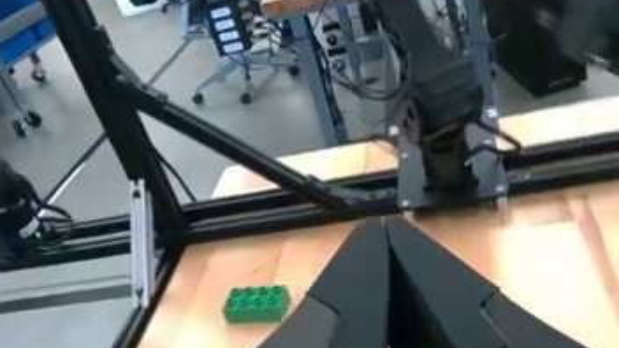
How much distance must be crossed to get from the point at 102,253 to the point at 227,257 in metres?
0.194

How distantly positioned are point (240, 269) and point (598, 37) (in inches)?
18.84

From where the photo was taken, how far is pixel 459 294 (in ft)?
0.244

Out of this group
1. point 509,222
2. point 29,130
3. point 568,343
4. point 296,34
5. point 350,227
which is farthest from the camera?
point 29,130

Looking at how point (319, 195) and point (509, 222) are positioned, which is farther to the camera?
point (319, 195)

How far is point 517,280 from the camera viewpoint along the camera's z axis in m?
0.538

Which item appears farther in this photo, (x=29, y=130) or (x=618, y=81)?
(x=29, y=130)

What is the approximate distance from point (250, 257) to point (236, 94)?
109.23 inches

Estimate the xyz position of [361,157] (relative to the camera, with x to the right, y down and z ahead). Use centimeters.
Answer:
(7.5, -2.5, 80.5)

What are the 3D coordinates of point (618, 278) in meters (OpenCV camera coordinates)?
(0.279, 0.094, 0.503)

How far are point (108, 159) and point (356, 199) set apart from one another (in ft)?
8.911

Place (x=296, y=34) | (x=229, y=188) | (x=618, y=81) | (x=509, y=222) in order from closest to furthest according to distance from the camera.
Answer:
(x=509, y=222), (x=229, y=188), (x=296, y=34), (x=618, y=81)

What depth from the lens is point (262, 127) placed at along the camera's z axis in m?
2.877

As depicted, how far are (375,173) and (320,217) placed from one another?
0.094 metres

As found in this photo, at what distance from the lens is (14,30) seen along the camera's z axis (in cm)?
368.8

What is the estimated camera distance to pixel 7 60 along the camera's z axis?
3.761 m

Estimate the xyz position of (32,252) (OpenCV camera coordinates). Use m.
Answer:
(-0.379, 0.107, 0.801)

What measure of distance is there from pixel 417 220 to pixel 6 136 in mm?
3918

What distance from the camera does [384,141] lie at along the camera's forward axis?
82.2cm

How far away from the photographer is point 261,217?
726mm

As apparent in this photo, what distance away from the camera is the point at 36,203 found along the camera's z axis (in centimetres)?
81.2

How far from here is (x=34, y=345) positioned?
1.971 metres
